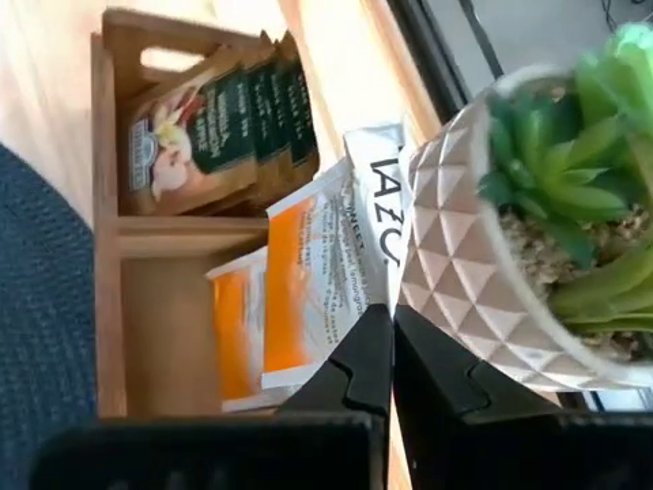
The camera sees the tray @ (x=116, y=245) at a depth of 166 mm.
Of point (x=182, y=56) and point (x=572, y=357), the camera is farther from point (x=182, y=56).
Taking depth into account, the tray @ (x=116, y=245) and point (x=463, y=238) are 124 mm apart.
As far as I can tell, point (x=336, y=365) is 72 mm from the camera.
Looking through the camera, point (x=382, y=195) is about 116 mm away.
Between point (x=572, y=357) and point (x=44, y=358), the distance is 199 mm.
Comparing point (x=33, y=42) with point (x=463, y=238), the nearer to the camera is point (x=463, y=238).
Measured from the camera, point (x=44, y=358) is 186 mm away.
